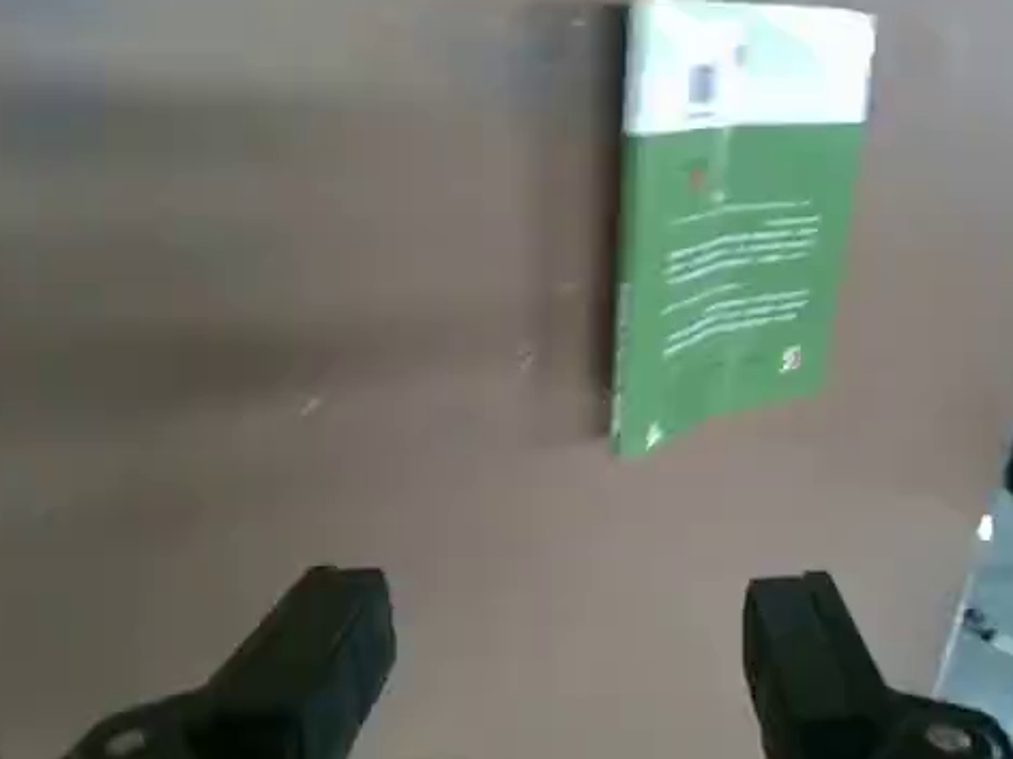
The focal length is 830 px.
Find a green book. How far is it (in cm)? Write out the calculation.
Location: (745, 93)
Edge pixels: (729, 410), (752, 5)
Span in pixels = √((752 - 729)² + (410 - 5)²) = 406 px
Physical span ≈ 23.6 cm
Distance from the camera = focal length × physical span / span in pixels = 830 × 23.6 / 406 = 48.2 cm
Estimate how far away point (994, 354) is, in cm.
69.1
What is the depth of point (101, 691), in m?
0.388
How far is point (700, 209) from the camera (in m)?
0.446
